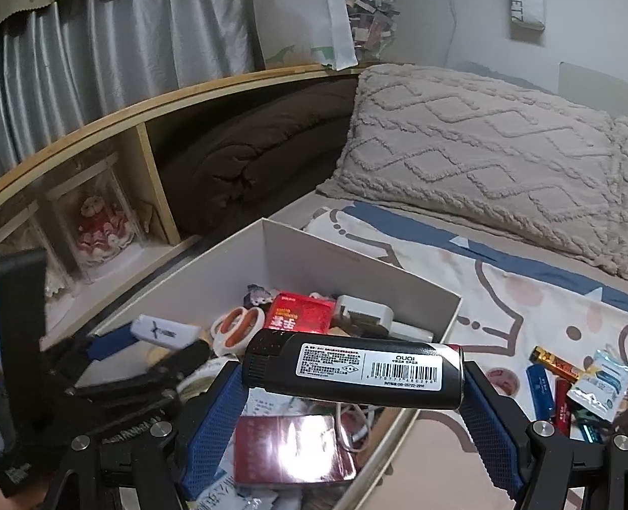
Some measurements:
Of pixel (302, 205) and pixel (123, 237), the more remote from the camera is pixel (302, 205).
In this image, the depth of pixel (307, 39) is roughly 65.5 centimetres.
Pixel (599, 364) has a depth from the camera of 23.4 centimetres.
Compared with pixel (360, 499), pixel (614, 235) is farther from the lens by 23.6 centimetres.
The z-distance from the camera to pixel (250, 287) is 38.4 centimetres.
